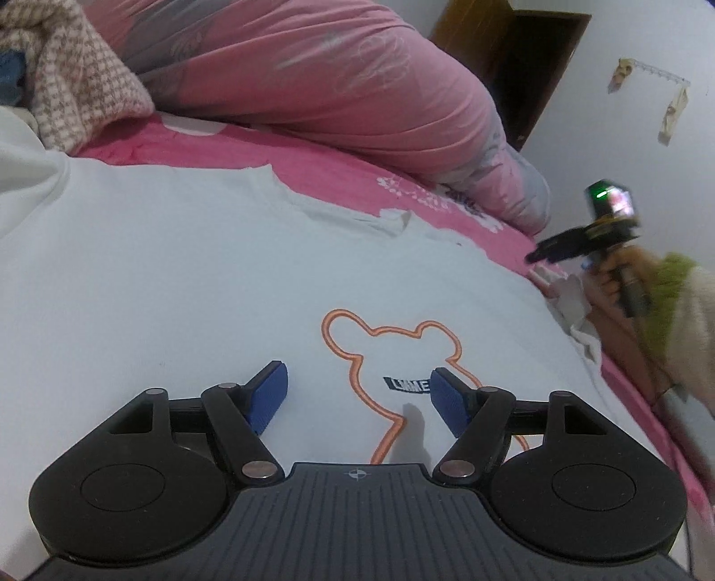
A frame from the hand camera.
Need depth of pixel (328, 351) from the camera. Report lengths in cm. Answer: It's roughly 17.3 cm from the lens.
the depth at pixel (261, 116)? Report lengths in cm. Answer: Approximately 43.3 cm.
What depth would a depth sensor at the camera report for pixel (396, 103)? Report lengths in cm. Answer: It's about 46.3 cm away.
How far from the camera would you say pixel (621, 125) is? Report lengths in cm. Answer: Roughly 113.7 cm from the viewpoint.
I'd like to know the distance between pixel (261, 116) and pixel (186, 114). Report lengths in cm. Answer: I get 11.4 cm.
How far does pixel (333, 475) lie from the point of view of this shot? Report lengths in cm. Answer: That's 6.1 cm.
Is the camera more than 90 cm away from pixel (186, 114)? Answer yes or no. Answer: No.
